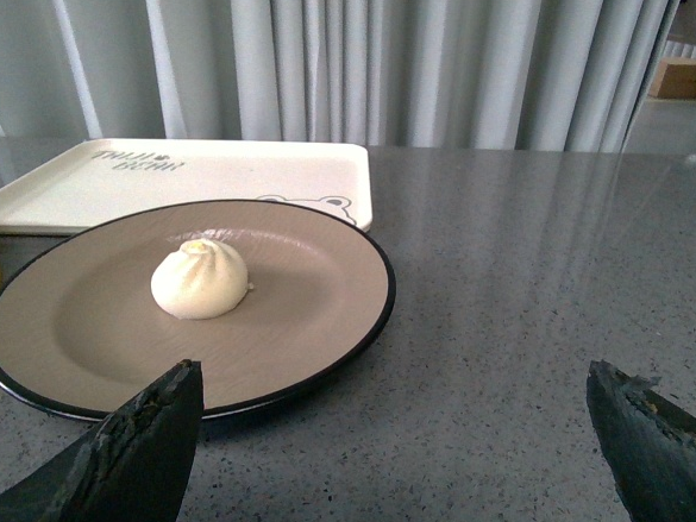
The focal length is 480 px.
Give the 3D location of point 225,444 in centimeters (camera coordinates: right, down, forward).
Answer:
(-6.1, 9.2, 23.4)

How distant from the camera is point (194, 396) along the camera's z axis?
0.306ft

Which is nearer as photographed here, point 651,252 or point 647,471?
point 647,471

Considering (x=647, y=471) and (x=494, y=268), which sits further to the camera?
(x=494, y=268)

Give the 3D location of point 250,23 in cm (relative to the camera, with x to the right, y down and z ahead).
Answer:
(-12.7, -30.9, 61.6)

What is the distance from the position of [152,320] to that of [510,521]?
224 mm

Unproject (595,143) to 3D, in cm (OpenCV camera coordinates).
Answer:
(36.8, -17.5, 70.4)

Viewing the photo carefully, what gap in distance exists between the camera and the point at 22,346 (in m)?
0.227

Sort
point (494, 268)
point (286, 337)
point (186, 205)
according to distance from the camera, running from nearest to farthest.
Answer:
point (286, 337) → point (186, 205) → point (494, 268)

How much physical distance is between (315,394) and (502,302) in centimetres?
16.3

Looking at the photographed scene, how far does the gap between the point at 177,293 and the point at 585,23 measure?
625 mm

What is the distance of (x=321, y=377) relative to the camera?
21.3cm

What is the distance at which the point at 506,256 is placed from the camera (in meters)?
0.413

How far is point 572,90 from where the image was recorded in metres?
0.668

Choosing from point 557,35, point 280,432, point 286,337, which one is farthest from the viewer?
point 557,35

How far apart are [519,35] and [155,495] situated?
69.5cm

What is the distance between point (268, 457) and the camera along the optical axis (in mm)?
228

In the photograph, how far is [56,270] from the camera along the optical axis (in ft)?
0.961

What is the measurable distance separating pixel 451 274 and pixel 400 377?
133 mm

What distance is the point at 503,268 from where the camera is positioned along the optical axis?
1.294 feet

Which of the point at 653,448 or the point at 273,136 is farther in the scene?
the point at 273,136

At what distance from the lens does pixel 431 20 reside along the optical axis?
62.3cm

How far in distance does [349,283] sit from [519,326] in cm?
12.3
